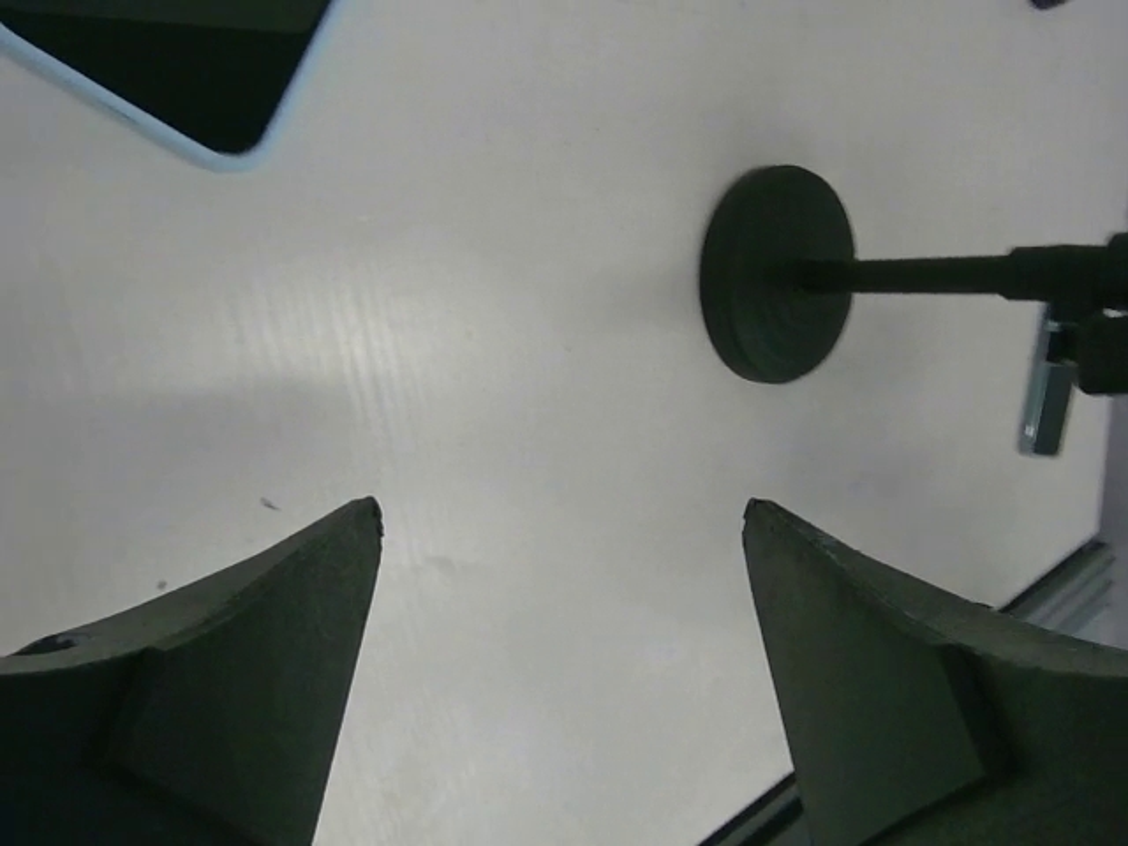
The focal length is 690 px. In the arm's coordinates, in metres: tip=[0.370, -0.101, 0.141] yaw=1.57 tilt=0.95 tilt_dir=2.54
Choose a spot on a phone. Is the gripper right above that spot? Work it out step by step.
Phone: pixel (201, 74)
Where the gripper would land: (348, 440)
Error right in the picture ≈ -0.042 m
Error up in the picture ≈ 0.111 m
Picture right, in the arm's axes = (cos(yaw), sin(yaw)) = (cos(1.57), sin(1.57)) = (0.001, 1.000)
Picture up, in the arm's axes = (-sin(yaw), cos(yaw)) = (-1.000, 0.001)
Move = error right × picture right + error up × picture up = -0.042 × (0.001, 1.000) + 0.111 × (-1.000, 0.001) = (-0.111, -0.042) m
New position = tip + move = (0.370, -0.101) + (-0.111, -0.042) = (0.259, -0.143) m
Distance to move = √((-0.111)² + (-0.042)²) = 0.119 m
Lined up (within 0.02 m)? 0.119 ≥ 0.02, so no
